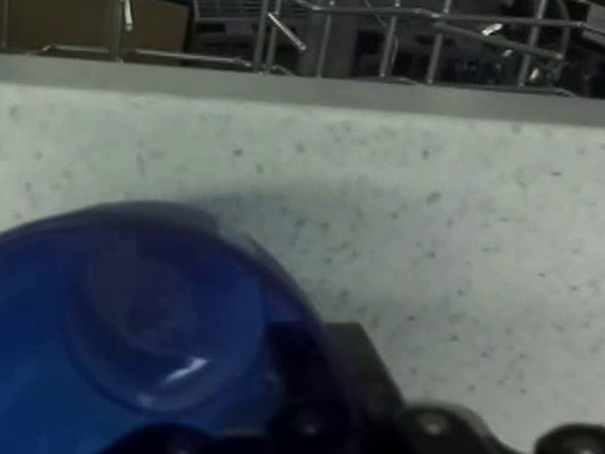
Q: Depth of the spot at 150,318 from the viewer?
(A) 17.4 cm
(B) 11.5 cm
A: A
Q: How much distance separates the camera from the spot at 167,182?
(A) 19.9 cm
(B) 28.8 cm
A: A
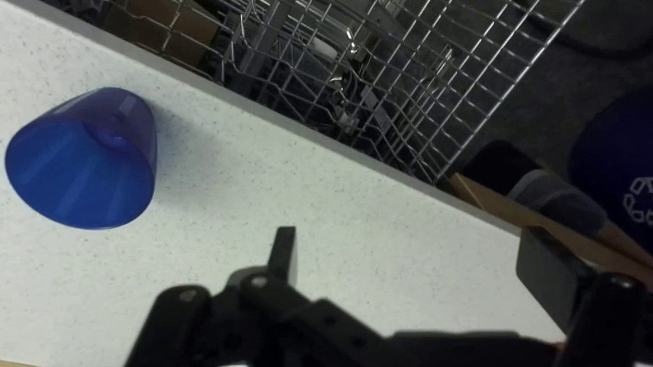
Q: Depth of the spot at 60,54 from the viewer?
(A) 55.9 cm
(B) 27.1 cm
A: B
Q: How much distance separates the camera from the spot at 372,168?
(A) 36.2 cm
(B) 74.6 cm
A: A
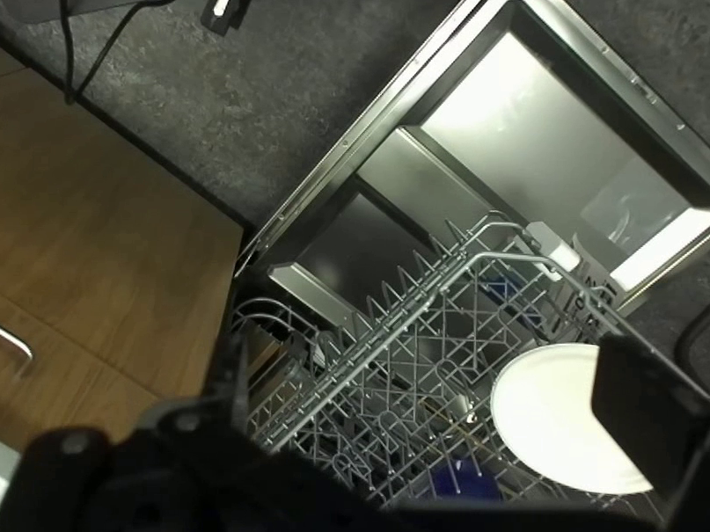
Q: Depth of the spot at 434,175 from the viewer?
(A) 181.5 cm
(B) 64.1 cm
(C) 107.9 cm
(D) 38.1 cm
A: C
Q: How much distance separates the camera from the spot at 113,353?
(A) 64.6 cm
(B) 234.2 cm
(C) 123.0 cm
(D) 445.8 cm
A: A
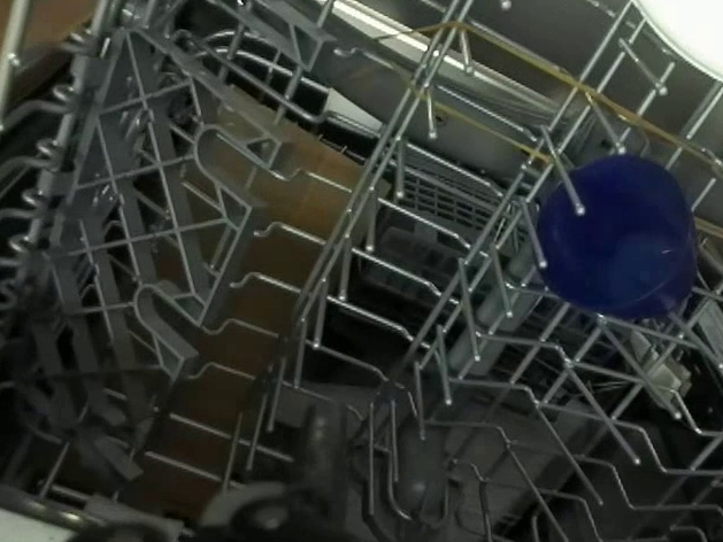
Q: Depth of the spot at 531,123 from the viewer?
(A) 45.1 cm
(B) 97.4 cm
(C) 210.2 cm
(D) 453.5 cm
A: A
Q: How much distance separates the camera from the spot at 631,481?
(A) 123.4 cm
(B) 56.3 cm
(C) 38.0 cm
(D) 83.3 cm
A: B
